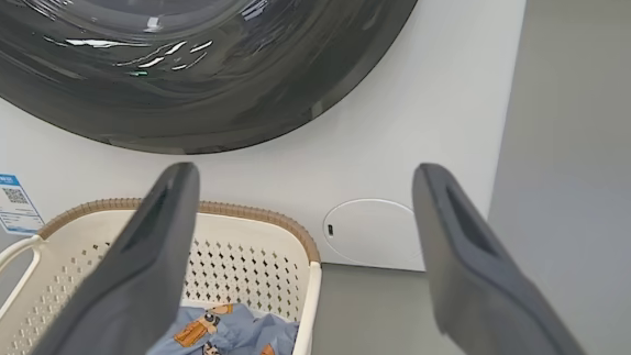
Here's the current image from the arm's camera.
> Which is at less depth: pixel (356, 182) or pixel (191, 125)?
Pixel (191, 125)
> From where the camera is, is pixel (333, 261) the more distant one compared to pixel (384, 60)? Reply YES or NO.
YES
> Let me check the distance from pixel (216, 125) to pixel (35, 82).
0.159 m
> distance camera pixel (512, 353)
0.070 m
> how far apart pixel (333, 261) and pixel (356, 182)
0.117 m
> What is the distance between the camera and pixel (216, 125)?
0.415 m
